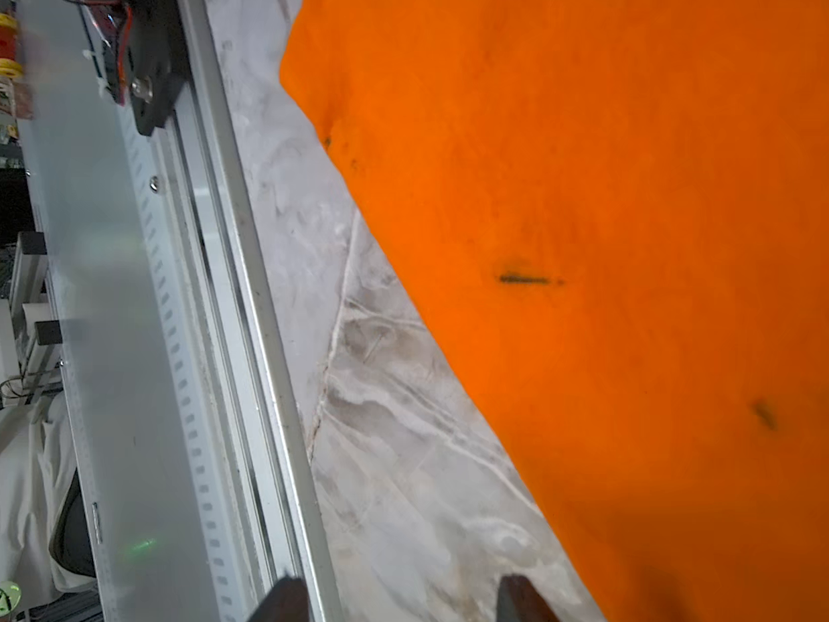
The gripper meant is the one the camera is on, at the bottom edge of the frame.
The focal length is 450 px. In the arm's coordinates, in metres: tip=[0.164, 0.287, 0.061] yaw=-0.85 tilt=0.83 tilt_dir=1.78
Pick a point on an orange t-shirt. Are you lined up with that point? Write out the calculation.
Orange t-shirt: pixel (697, 171)
Spot straight below the gripper: (523, 519)
Error right in the image ≈ 0.044 m
Error up in the image ≈ 0.079 m
Image right, in the arm's axes = (cos(yaw), sin(yaw)) = (cos(-0.85), sin(-0.85)) = (0.660, -0.751)
Image up, in the arm's axes = (-sin(yaw), cos(yaw)) = (0.751, 0.660)
Move = error right * image right + error up * image up = 0.044 * (0.660, -0.751) + 0.079 * (0.751, 0.660) = (0.088, 0.019) m
New position = tip + move = (0.164, 0.287) + (0.088, 0.019) = (0.252, 0.306) m
Length of the move = sqrt(0.088^2 + 0.019^2) = 0.090 m
Lined up (within 0.02 m)? 0.090 >= 0.02, so no
